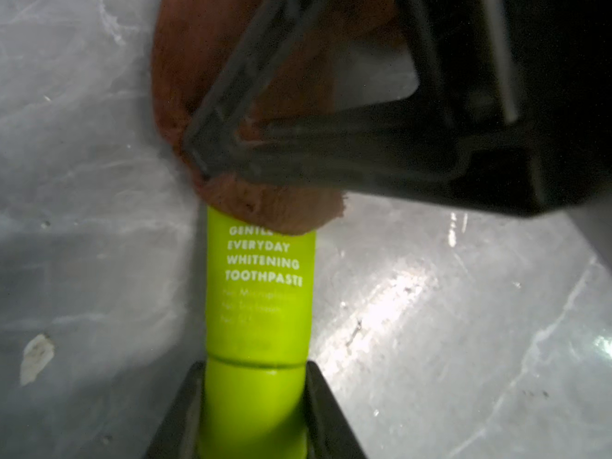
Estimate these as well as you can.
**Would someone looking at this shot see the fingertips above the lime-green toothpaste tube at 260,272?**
No.

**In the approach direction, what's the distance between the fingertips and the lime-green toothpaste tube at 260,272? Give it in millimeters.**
8 millimeters.

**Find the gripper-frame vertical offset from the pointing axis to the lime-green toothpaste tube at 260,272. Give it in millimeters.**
Up by 31 millimeters.

